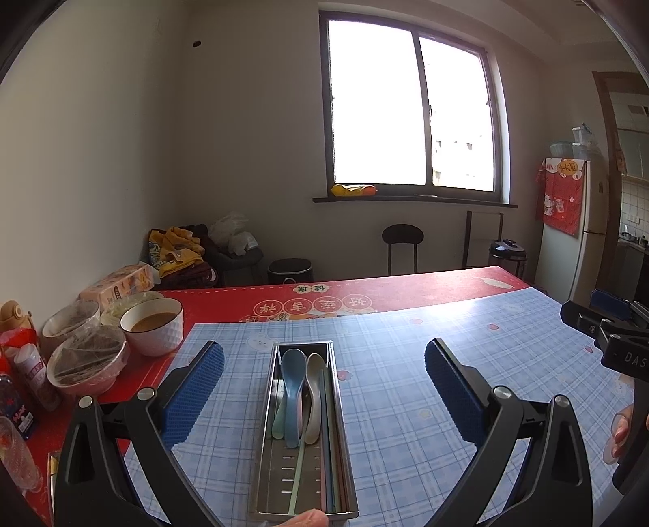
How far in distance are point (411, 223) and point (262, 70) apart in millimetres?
1300

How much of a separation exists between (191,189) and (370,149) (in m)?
1.104

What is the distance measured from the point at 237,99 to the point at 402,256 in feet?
4.433

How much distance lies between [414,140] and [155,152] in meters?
1.529

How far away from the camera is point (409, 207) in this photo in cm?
140.9

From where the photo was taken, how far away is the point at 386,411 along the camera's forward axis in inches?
11.54

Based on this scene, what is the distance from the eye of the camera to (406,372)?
1.189 feet

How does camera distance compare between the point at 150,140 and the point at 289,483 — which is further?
the point at 150,140

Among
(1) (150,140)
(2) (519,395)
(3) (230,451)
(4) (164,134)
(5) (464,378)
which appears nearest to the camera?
(5) (464,378)

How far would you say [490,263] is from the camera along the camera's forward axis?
4.373 ft

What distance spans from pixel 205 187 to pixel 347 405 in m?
1.340

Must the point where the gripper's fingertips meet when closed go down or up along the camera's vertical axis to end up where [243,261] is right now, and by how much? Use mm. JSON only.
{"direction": "up", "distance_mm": 72}

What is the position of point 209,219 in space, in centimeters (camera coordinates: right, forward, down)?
(-64.6, 130.4, -28.4)

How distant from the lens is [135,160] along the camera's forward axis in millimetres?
759

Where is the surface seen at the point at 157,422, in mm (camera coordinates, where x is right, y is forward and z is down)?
(-52, 55, 49)

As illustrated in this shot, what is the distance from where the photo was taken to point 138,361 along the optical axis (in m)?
0.371

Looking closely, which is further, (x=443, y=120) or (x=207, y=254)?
(x=443, y=120)

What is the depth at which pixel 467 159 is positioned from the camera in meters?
1.491

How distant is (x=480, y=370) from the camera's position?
1.097 feet

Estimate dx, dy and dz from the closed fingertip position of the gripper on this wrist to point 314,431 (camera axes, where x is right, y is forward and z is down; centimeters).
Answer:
(-0.9, 12.6, 16.1)

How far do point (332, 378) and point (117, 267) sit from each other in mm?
853

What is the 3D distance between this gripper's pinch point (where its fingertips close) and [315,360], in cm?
25.6

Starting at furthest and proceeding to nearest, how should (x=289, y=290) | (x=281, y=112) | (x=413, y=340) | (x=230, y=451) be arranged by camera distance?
(x=281, y=112)
(x=289, y=290)
(x=413, y=340)
(x=230, y=451)

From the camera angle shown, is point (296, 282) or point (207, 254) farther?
point (296, 282)

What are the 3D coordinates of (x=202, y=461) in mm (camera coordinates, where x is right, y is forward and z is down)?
(-146, 210, 232)

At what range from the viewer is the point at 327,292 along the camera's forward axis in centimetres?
66.7

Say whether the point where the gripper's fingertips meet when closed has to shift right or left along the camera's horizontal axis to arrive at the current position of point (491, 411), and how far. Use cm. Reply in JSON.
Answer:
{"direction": "right", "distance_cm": 5.3}
